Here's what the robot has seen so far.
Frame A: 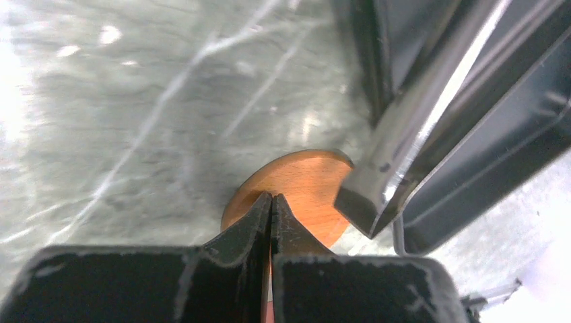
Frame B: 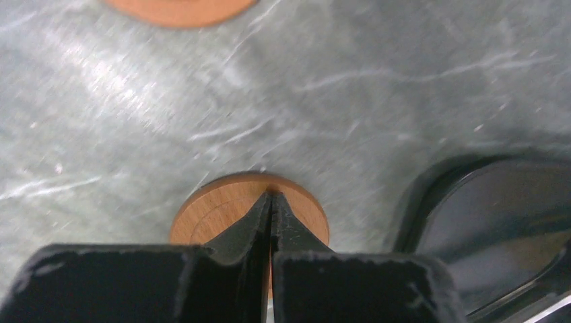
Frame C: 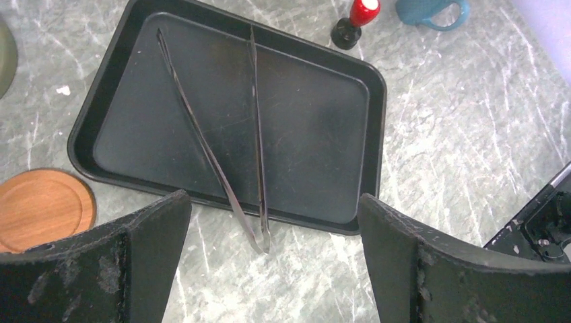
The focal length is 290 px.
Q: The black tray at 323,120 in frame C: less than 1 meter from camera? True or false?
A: true
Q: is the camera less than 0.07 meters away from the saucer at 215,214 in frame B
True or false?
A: false
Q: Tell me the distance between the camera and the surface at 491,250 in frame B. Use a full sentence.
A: The range from the camera to the surface at 491,250 in frame B is 0.203 meters.
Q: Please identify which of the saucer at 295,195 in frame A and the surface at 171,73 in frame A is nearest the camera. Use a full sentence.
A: The saucer at 295,195 in frame A and the surface at 171,73 in frame A differ in depth, and the closer of them is the surface at 171,73 in frame A.
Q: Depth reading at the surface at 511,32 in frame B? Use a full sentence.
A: The estimated depth of the surface at 511,32 in frame B from the camera is 0.138 meters.
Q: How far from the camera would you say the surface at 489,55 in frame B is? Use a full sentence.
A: The surface at 489,55 in frame B is at a depth of 0.141 meters.
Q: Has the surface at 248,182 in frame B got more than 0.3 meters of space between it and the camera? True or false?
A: false
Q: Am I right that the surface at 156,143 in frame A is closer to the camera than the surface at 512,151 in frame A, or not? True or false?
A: true
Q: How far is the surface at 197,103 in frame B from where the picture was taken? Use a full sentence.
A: The range from the camera to the surface at 197,103 in frame B is 0.132 meters.
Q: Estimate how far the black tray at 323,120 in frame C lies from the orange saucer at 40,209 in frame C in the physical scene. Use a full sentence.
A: From the orange saucer at 40,209 in frame C to the black tray at 323,120 in frame C it is 0.324 meters.
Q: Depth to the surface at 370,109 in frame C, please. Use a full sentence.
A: Looking through the camera, the surface at 370,109 in frame C is about 0.414 meters away.
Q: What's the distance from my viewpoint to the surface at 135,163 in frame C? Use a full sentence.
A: Seen from the camera, the surface at 135,163 in frame C lies at a depth of 0.313 meters.
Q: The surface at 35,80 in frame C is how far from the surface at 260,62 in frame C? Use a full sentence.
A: Measured in 3D, the distance from the surface at 260,62 in frame C to the surface at 35,80 in frame C is 0.250 meters.
